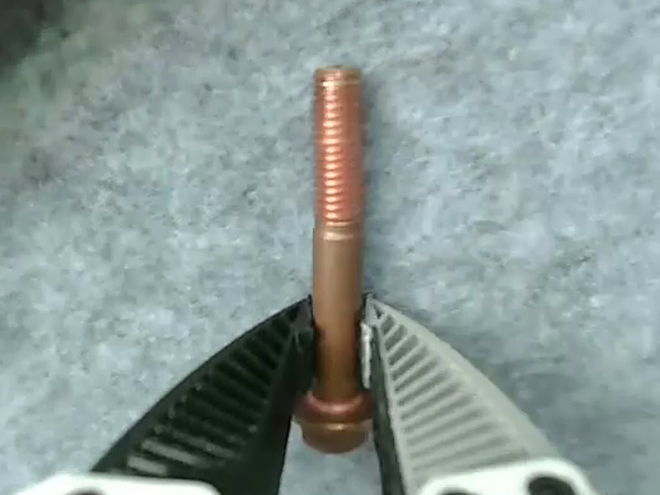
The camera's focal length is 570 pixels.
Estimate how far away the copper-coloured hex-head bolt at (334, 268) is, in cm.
11.3
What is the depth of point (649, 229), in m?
0.115
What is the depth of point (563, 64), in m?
0.105
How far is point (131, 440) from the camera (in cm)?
8.7
